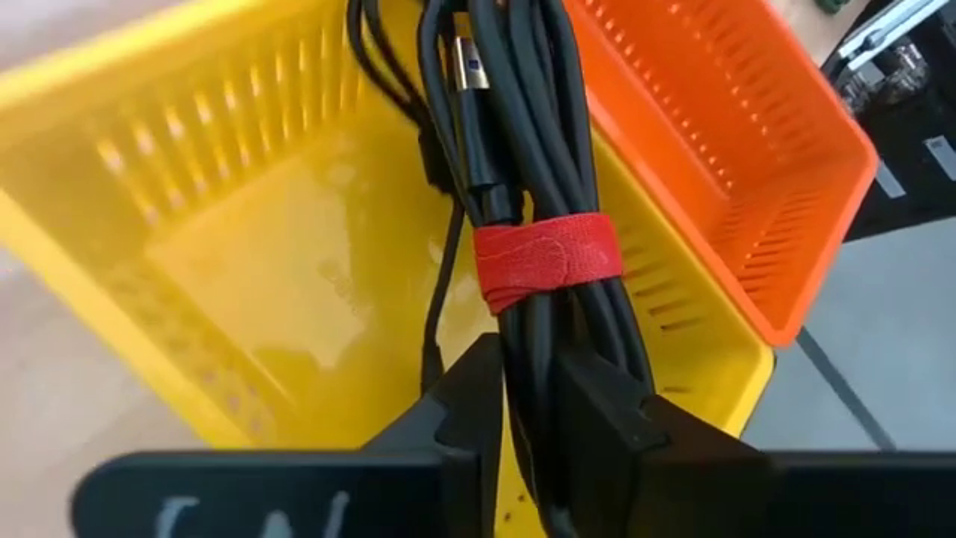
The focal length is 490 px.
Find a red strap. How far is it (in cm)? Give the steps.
Pixel: (559, 253)
Edge pixels: (478, 273), (616, 238)
Apparent size = √((616 − 478)² + (273 − 238)²) = 142 px
True size ≈ 2.8 cm
Depth = focal length × true size ÷ apparent size = 490 × 2.8 ÷ 142 = 9.7 cm
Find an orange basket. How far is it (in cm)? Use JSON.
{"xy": [744, 150], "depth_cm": 21.5}
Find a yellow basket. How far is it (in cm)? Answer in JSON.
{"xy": [224, 214], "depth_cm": 14.4}
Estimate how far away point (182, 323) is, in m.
0.118
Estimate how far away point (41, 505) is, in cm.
12.2
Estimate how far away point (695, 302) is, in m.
0.138
